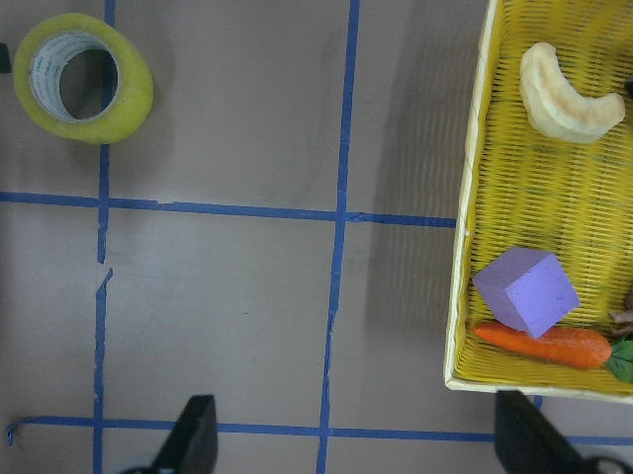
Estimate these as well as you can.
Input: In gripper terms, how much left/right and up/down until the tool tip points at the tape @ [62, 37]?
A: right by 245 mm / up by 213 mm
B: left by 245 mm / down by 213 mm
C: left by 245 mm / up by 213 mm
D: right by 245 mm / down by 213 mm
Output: C
